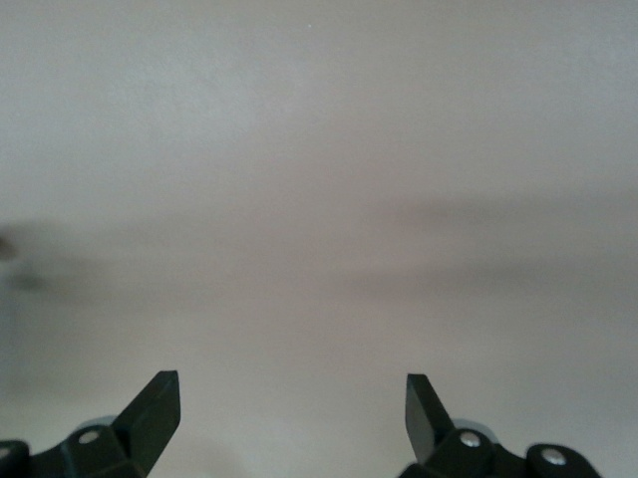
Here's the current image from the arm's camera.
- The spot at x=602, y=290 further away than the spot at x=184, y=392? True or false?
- False.
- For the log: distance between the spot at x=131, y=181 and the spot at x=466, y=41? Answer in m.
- Approx. 0.424 m.
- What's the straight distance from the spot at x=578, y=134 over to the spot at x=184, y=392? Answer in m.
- Approx. 0.610 m.
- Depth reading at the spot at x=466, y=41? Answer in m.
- Approx. 0.407 m.
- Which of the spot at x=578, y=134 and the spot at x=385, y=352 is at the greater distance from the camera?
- The spot at x=385, y=352.
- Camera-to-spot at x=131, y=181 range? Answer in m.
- Approx. 0.483 m.
